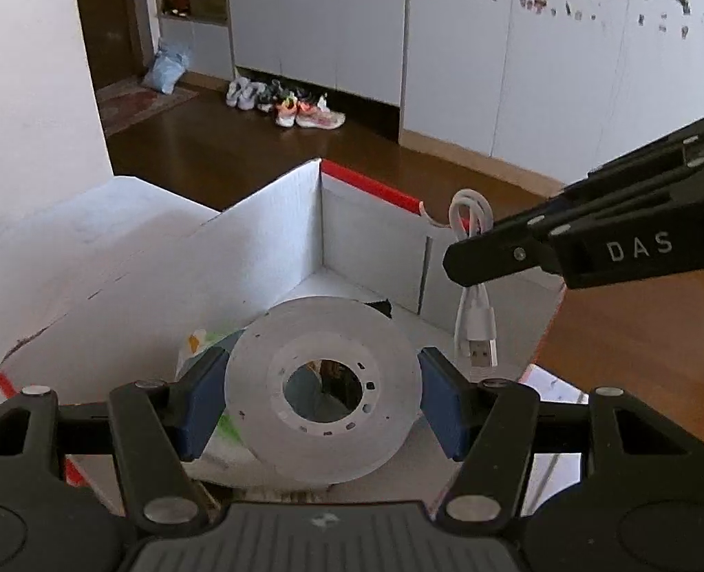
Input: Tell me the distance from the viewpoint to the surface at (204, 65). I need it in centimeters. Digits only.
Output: 258.1
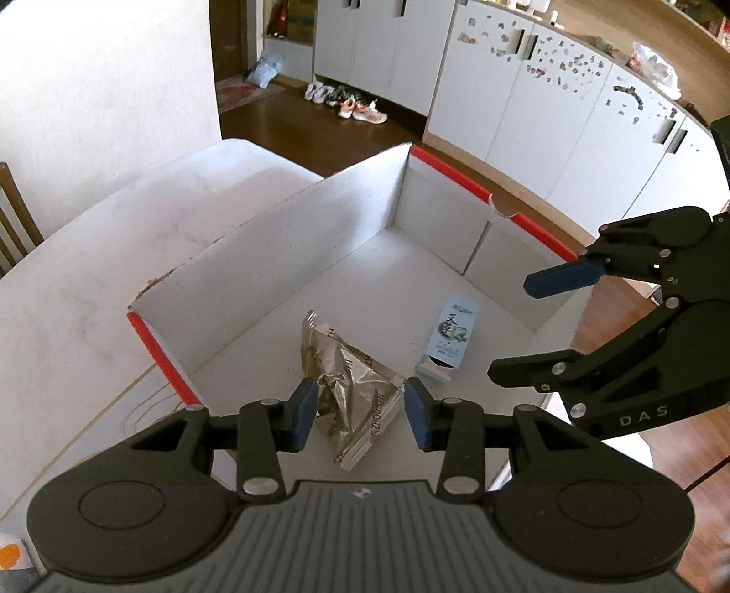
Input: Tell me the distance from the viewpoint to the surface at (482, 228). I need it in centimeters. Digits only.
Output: 30.2
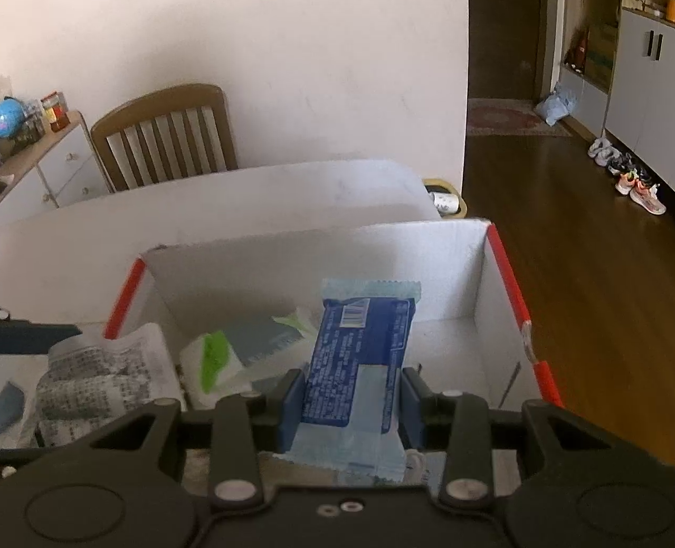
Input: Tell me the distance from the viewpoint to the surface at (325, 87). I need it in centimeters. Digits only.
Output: 102.2
